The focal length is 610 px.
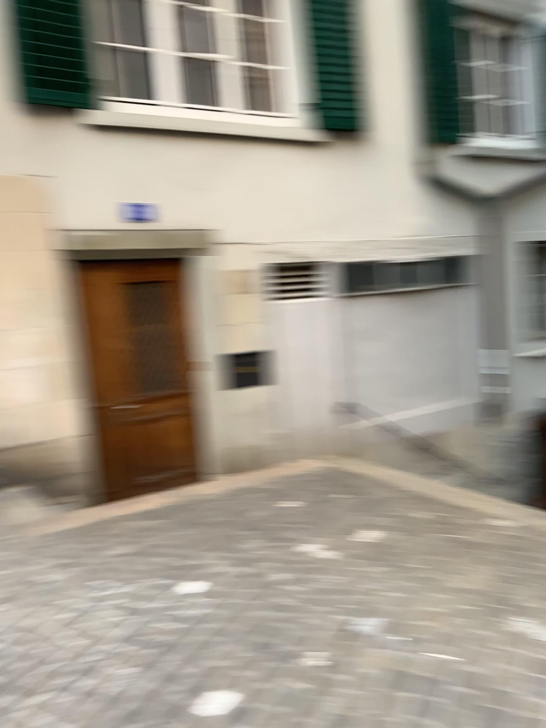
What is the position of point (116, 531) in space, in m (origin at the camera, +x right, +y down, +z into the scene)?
(-0.90, 1.02, 3.52)

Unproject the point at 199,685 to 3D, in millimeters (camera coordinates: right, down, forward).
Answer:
(-247, 1117, 2062)

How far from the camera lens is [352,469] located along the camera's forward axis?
474cm

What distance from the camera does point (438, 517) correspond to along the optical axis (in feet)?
11.4

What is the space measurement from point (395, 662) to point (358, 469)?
8.70 feet

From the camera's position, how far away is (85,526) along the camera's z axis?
144 inches

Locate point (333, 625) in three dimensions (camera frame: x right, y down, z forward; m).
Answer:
(0.24, 1.04, 2.35)

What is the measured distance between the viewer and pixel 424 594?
8.34 ft

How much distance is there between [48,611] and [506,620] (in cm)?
187

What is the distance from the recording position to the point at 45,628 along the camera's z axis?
2.47 metres

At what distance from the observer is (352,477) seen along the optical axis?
446 centimetres

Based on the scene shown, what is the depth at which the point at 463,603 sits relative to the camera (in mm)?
2461

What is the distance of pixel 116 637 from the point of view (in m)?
2.37

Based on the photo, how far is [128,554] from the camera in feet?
10.4

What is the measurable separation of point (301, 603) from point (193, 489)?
6.39 feet

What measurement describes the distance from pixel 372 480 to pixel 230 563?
1652mm
